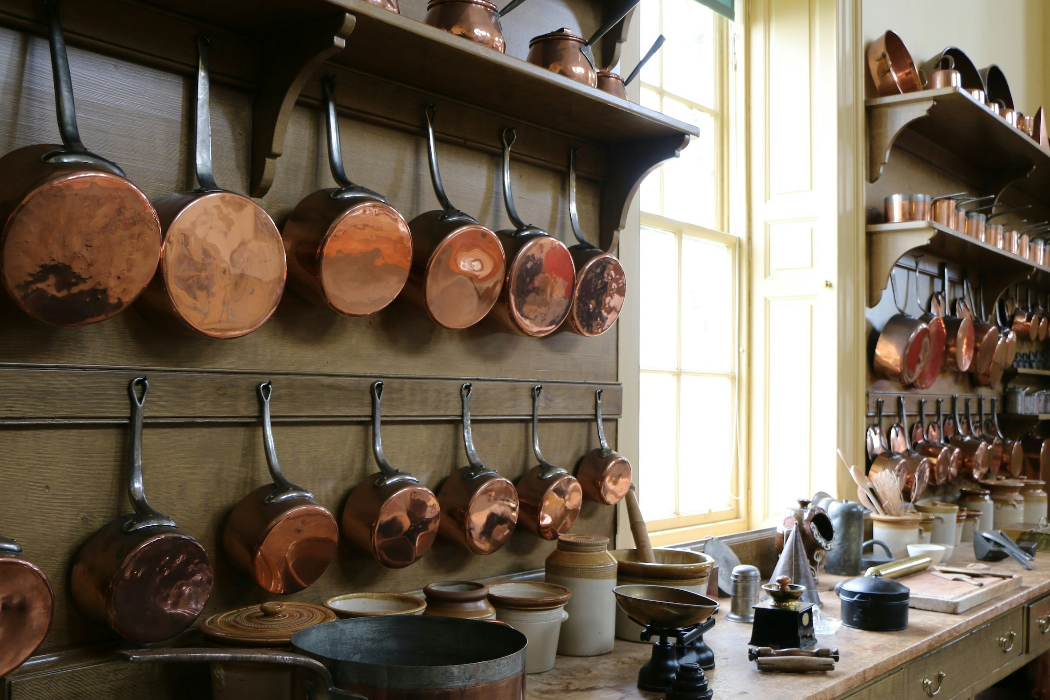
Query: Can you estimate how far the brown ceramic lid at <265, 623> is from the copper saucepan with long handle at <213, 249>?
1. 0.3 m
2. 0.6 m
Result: 2
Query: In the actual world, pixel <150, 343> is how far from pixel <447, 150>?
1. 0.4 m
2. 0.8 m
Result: 2
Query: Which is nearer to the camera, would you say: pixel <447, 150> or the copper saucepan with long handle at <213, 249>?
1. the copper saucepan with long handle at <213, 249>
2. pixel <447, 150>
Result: 1
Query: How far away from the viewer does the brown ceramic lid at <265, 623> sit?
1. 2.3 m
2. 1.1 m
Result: 1
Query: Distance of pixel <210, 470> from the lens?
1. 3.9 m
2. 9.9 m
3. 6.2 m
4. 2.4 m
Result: 4
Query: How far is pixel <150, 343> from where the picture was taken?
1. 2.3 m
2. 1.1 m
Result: 1
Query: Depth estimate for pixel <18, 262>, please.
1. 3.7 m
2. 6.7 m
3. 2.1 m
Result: 3
